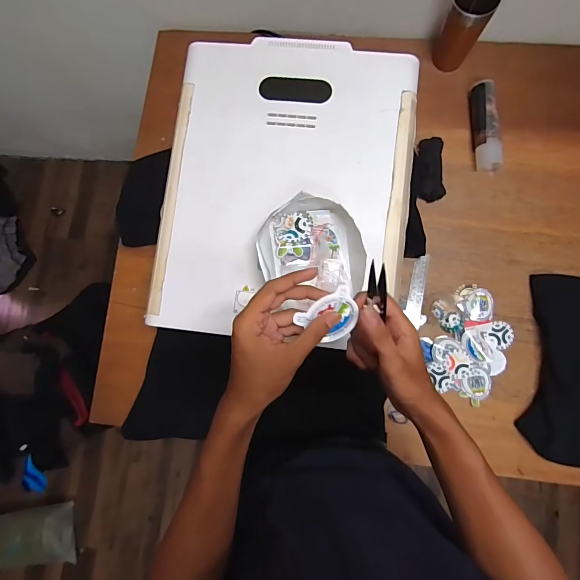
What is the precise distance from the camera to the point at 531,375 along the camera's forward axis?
0.68 metres

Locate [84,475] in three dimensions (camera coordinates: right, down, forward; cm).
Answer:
(-86.2, 77.7, 148.5)

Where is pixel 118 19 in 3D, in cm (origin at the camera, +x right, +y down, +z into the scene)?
(-84.0, -132.1, 173.3)

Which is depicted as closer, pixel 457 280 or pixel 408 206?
pixel 408 206

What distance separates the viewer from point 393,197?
0.57 meters

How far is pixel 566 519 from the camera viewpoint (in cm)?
136.8

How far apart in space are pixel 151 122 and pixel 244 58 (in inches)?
11.94

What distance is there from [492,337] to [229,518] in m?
0.58

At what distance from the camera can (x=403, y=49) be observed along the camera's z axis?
0.77 metres

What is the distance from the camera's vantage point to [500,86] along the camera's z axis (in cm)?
73.6

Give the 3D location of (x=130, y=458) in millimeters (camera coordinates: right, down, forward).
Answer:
(-666, 707, 1483)

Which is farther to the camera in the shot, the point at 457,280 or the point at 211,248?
the point at 457,280

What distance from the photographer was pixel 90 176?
1655 millimetres

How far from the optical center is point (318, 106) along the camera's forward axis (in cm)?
59.6

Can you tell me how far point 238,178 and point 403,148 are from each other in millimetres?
276

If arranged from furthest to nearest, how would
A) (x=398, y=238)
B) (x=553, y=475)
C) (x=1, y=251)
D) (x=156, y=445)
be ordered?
1. (x=1, y=251)
2. (x=156, y=445)
3. (x=553, y=475)
4. (x=398, y=238)

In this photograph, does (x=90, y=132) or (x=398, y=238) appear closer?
(x=398, y=238)

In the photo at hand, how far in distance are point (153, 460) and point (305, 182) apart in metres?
1.39

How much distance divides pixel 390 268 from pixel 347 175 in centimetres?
16.7

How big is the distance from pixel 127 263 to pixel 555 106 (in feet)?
3.09

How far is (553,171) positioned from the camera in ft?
2.40

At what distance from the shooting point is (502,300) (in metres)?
0.71

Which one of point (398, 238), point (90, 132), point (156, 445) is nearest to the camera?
point (398, 238)
